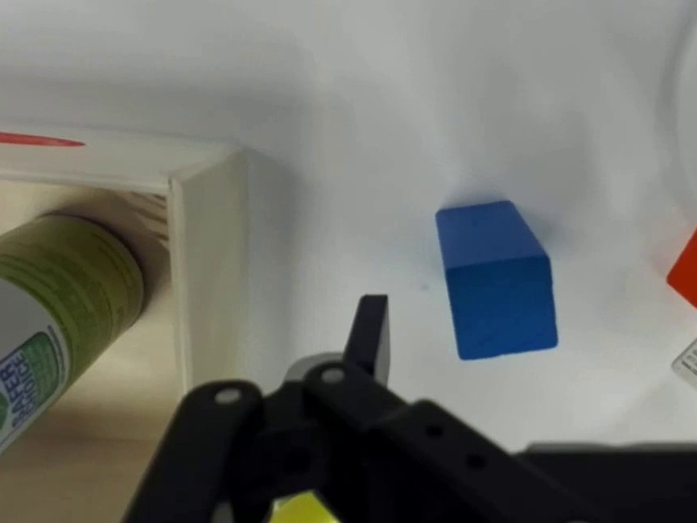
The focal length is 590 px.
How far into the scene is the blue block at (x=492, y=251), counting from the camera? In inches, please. 7.0 inches
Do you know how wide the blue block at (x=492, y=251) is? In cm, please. 3.0 centimeters
